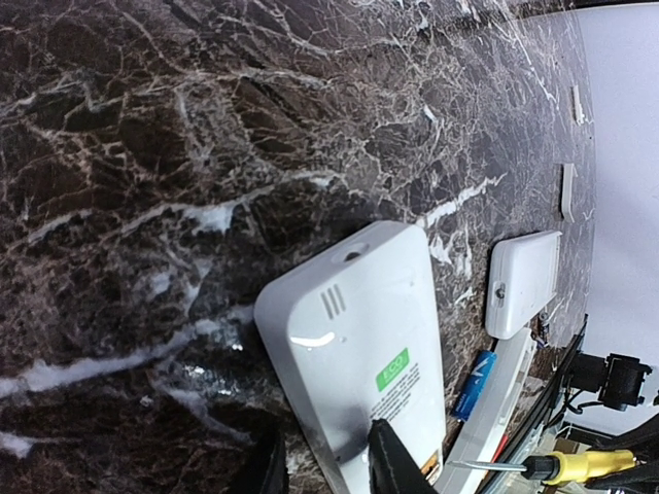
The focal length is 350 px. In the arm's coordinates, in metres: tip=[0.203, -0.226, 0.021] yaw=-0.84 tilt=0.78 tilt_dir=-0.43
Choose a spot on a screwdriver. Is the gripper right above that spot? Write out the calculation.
Screwdriver: pixel (557, 467)
Spot straight below the gripper: (329, 435)
Gap right in the image: about 0.108 m
Gap up in the image: about -0.066 m
Image right, in the arm's axes = (cos(yaw), sin(yaw)) = (cos(-0.84), sin(-0.84)) = (0.667, -0.745)
Image up, in the arm's axes = (-sin(yaw), cos(yaw)) = (0.745, 0.667)
Move = gap right * image right + gap up * image up = 0.108 * (0.667, -0.745) + (-0.066) * (0.745, 0.667) = (0.023, -0.124) m
Target = tip + move = (0.203, -0.226) + (0.023, -0.124) = (0.226, -0.350) m
Length of the move = sqrt(0.023^2 + (-0.124)^2) = 0.126 m
Lined up (within 0.02 m)? 0.126 >= 0.02, so no
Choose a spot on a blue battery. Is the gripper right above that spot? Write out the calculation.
Blue battery: pixel (477, 380)
Spot straight below the gripper: (329, 435)
Gap right in the image: about 0.114 m
Gap up in the image: about -0.031 m (measured parallel to the ground, though from here the point appears above the landing spot)
Image right, in the arm's axes = (cos(yaw), sin(yaw)) = (cos(-0.84), sin(-0.84)) = (0.667, -0.745)
Image up, in the arm's axes = (-sin(yaw), cos(yaw)) = (0.745, 0.667)
Move = gap right * image right + gap up * image up = 0.114 * (0.667, -0.745) + (-0.031) * (0.745, 0.667) = (0.053, -0.106) m
Target = tip + move = (0.203, -0.226) + (0.053, -0.106) = (0.256, -0.332) m
Length of the move = sqrt(0.053^2 + (-0.106)^2) = 0.119 m
Lined up (within 0.02 m)? 0.119 >= 0.02, so no
